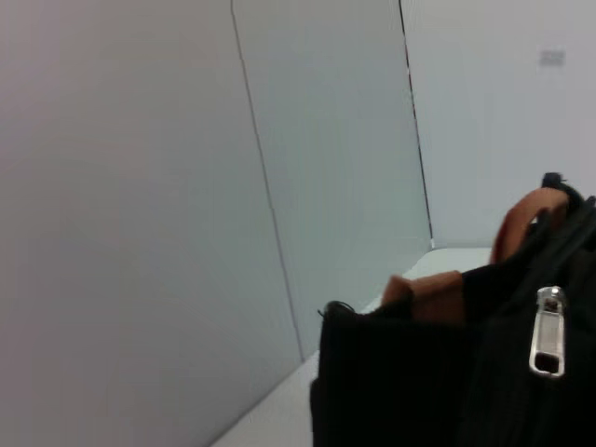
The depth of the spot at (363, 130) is 73.2 centimeters.
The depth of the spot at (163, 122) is 44.7 centimeters.
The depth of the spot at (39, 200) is 36.3 centimeters.
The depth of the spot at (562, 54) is 73.8 centimeters.
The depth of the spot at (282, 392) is 56.6 centimeters.
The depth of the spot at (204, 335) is 48.7 centimeters.
